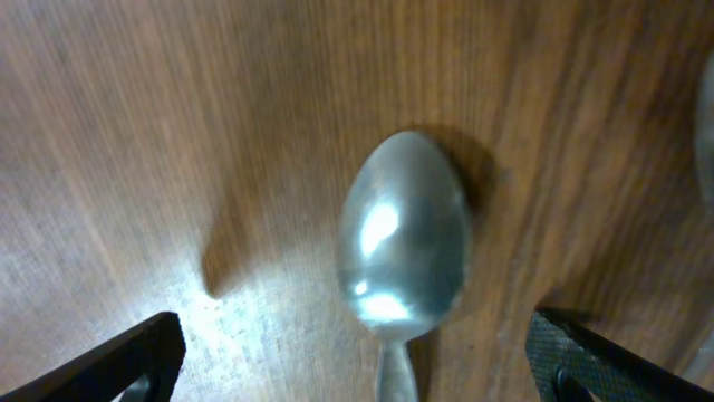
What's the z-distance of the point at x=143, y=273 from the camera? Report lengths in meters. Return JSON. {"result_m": 0.10}
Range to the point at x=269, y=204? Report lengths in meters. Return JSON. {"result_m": 0.09}
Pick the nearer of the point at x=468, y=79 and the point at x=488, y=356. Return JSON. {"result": "point at x=468, y=79"}
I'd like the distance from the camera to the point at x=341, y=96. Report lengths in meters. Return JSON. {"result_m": 0.08}
